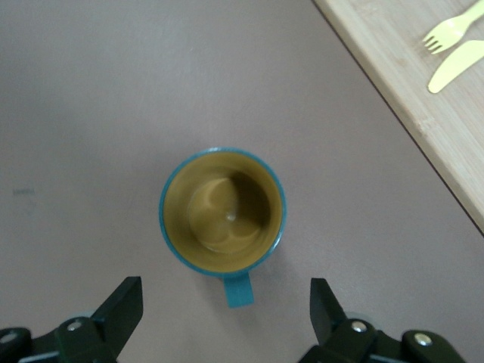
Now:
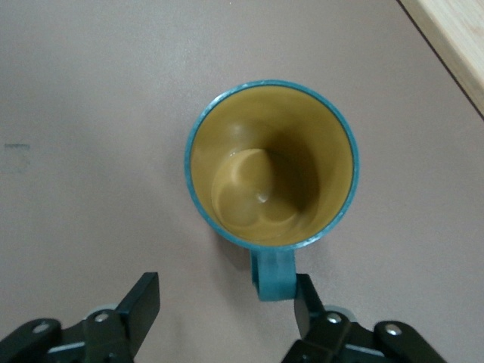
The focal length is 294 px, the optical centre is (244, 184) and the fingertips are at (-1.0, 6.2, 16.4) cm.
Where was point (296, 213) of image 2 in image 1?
[259, 228]
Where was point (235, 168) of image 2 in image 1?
[207, 194]
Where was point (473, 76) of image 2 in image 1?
[398, 102]
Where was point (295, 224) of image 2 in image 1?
[258, 237]
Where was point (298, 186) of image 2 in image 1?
[258, 206]
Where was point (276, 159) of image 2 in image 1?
[240, 185]
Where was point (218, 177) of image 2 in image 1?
[192, 203]
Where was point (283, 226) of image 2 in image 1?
[249, 239]
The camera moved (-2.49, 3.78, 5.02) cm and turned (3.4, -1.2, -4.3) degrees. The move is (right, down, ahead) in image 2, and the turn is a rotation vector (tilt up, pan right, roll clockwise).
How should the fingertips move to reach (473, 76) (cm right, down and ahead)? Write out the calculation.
Match in image 1: (398, 102)
Lens distortion: small
Corrected for the turn = (398, 102) rotated by (-3.4, 1.2, 4.3) degrees = (409, 132)
Parallax in x = 409 − 473 = -64 px
Pixels from centre = 409 − 244 = 165 px
Depth = (focal length × move right − pixels from centre × move ahead) / parallax = (294 × (-2.49) − 165 × 5.02) / (-64) = (-732.06 − 828.3) / (-64) = -1560.36 / (-64) = 24.4 cm
Right of the camera ≈ 19.2 cm
Down from the camera ≈ -9.1 cm
Offset = (right, down, depth) − fingertips = (19.2, -9.1, 24.4) − (-1.0, 6.2, 16.4) = (20.2, -15.3, 8.0) cm
Would the fingertips close on that exact spot? no
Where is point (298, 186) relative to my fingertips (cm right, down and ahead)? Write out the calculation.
Match in image 1: (258, 206)
Lens distortion: small
Corrected for the turn = (258, 206) rotated by (-3.4, 1.2, 4.3) degrees = (262, 225)
Parallax in y = 225 − 186 = 39 px
Pixels from centre = 225 − 184 = 41 px
Depth = (focal length × move down − pixels from centre × move ahead) / parallax = (294 × 3.78 − 41 × 5.02) / 39 = (1111.32 − 205.82) / 39 = 905.5 / 39 = 23.2 cm
Right of the camera = (x − centre x) × depth / focal length = (298 − 244) × 23.2 / 294 = 4.3 cm
Down from the camera = (y − centre y) × depth / focal length = (186 − 184) × 23.2 / 294 = 0.2 cm
Offset = (right, down, depth) − fingertips = (4.3, 0.2, 23.2) − (-1.0, 6.2, 16.4) = (5.3, -6.0, 6.8) cm
Would the fingertips close on that exact spot? no
